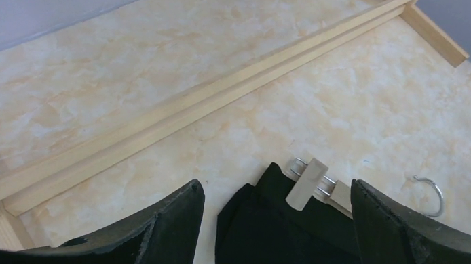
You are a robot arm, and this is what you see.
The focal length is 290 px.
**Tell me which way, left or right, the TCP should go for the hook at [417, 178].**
Hmm, right.

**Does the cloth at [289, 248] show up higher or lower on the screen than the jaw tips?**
The cloth at [289, 248] is lower in the image.

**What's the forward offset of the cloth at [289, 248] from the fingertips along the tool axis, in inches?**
0.9 inches more.

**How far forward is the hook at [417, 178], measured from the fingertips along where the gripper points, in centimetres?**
12.5 centimetres more.

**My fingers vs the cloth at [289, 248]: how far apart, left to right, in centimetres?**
It's 1.1 centimetres to the right.

